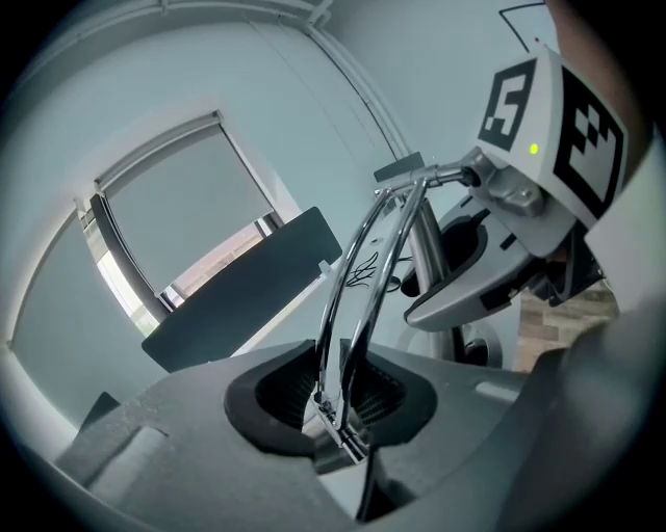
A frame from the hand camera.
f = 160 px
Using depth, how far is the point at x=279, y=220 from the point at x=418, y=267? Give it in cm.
85.1
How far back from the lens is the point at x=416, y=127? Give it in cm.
101.2
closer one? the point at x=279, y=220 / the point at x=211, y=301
point at x=211, y=301
